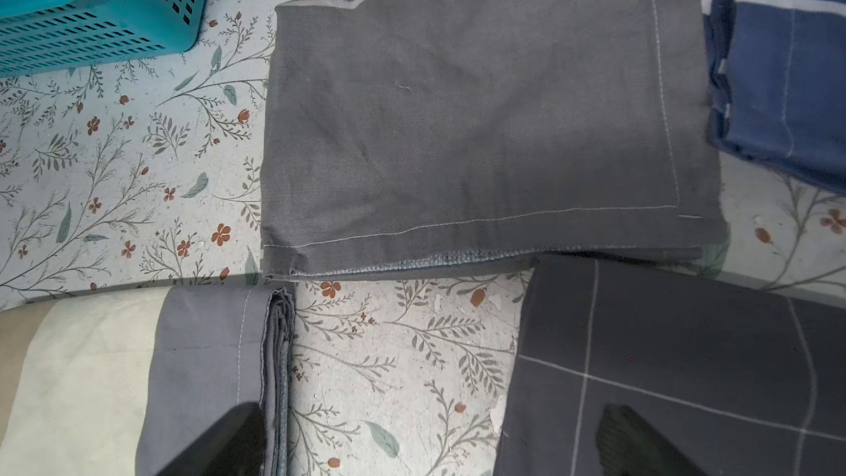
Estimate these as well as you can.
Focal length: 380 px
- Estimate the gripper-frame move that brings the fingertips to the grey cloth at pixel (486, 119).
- 29 mm to the right, 31 mm up and 176 mm forward
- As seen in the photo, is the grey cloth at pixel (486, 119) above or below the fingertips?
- Above
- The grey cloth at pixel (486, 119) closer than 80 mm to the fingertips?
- No
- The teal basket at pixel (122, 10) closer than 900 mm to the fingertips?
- Yes
